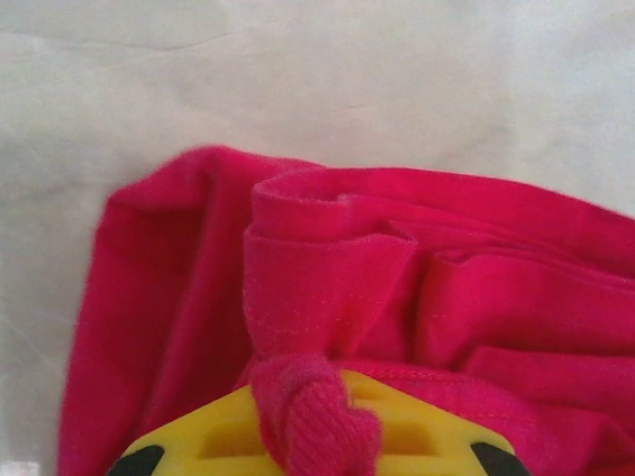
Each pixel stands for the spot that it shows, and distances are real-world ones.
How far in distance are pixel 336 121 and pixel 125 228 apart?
9.4cm

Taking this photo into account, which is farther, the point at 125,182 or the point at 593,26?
the point at 593,26

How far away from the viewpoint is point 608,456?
0.127 m

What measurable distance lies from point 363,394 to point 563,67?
272 millimetres

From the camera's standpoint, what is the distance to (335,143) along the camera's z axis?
18.4 centimetres

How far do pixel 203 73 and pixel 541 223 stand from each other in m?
0.122

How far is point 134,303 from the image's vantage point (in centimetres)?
13.8

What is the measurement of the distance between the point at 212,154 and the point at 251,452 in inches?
3.68

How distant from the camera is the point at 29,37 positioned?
12.3 centimetres

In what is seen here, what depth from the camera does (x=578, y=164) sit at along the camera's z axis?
0.291 m

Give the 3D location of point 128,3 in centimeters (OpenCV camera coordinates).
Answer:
(-5.9, -7.4, 13.5)

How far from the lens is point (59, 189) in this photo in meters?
0.131

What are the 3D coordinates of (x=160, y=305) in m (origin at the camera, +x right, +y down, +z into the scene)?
(-0.050, 0.022, 0.139)

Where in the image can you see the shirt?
[408,296]

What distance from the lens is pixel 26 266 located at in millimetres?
129

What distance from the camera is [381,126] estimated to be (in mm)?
196

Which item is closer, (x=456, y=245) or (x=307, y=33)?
(x=456, y=245)

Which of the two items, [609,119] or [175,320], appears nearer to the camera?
[175,320]
